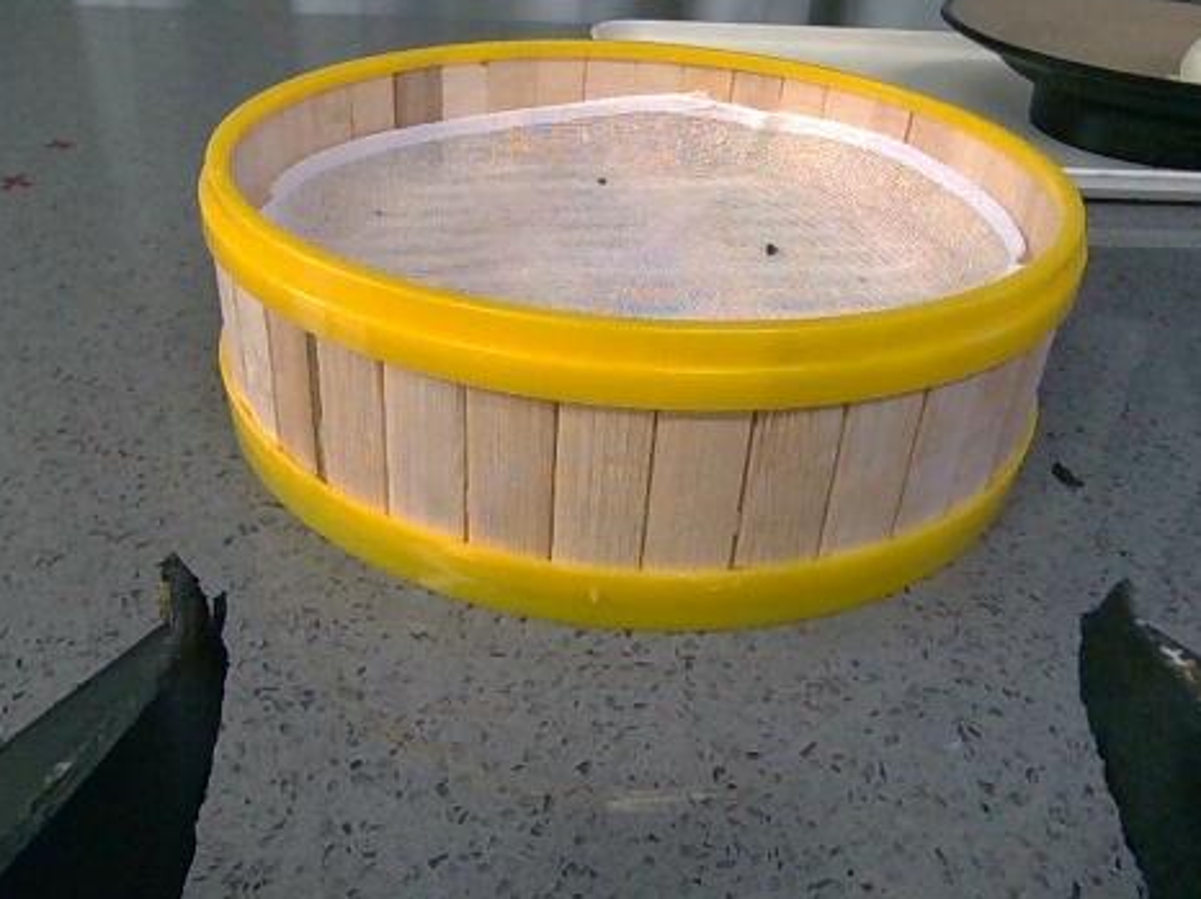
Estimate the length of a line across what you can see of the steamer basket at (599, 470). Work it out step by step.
True span ≈ 17.7 cm
Opposite edges: (222, 310), (1042, 361)
Span in pixels = √((1042 - 222)² + (361 - 310)²) = 822 px
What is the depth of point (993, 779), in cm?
17.9
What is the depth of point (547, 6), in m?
0.721
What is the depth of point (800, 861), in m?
0.164
